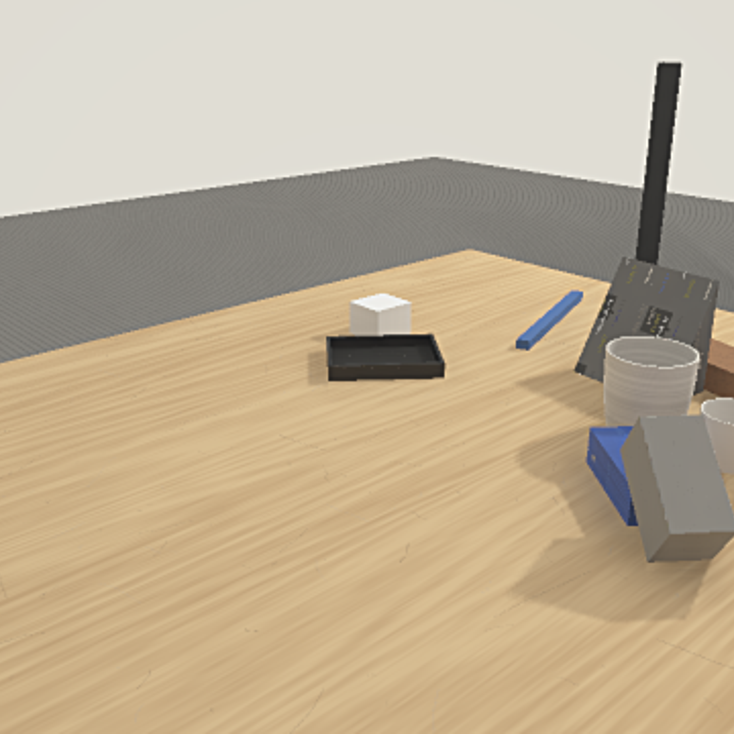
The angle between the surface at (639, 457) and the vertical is 1°.
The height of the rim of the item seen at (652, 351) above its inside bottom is 7 cm.
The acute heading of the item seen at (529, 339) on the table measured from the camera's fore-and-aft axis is 28°.
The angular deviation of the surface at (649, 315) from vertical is 29°.
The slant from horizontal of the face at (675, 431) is 35°.
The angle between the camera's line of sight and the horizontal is 22°.
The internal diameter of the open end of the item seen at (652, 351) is 7 cm.
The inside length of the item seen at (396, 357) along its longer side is 11 cm.
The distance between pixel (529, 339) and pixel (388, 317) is 16 cm.
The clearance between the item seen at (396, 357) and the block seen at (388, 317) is 2 cm.
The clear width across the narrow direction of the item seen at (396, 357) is 8 cm.
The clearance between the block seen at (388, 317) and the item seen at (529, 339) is 13 cm.
